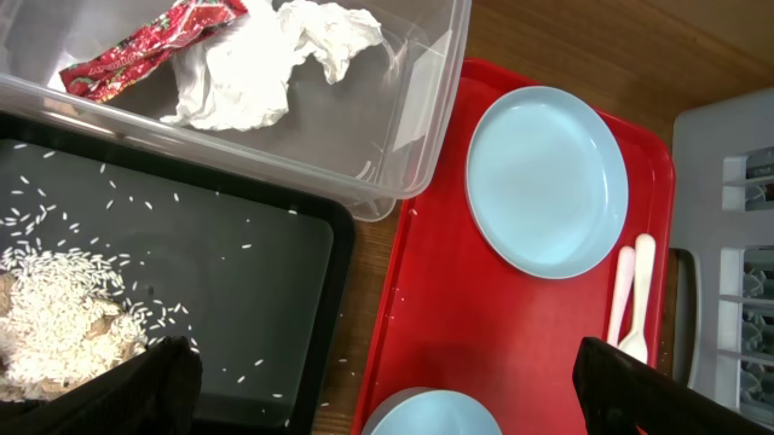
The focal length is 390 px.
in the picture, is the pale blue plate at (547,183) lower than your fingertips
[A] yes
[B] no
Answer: B
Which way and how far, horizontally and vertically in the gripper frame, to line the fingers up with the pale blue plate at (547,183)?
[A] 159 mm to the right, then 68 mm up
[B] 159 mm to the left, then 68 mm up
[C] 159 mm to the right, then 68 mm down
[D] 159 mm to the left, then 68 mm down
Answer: C
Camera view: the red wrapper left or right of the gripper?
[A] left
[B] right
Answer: A
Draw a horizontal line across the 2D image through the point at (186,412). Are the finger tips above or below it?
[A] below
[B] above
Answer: B
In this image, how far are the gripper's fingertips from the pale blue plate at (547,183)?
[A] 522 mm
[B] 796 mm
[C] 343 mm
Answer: C
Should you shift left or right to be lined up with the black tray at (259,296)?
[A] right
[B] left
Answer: B
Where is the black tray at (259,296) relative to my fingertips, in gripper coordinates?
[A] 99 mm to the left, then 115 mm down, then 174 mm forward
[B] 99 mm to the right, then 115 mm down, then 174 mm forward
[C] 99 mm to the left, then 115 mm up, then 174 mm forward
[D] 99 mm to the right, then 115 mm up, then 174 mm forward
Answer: A
